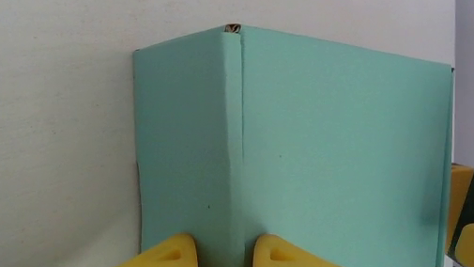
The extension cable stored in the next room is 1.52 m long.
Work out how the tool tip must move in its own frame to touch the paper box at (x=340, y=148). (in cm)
3.3 right, then 1.6 up, then 2.7 forward
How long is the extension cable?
1.52 m
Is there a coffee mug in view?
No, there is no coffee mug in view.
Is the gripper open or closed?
Partly open
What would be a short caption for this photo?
Teal cardboard box near gripper fingers
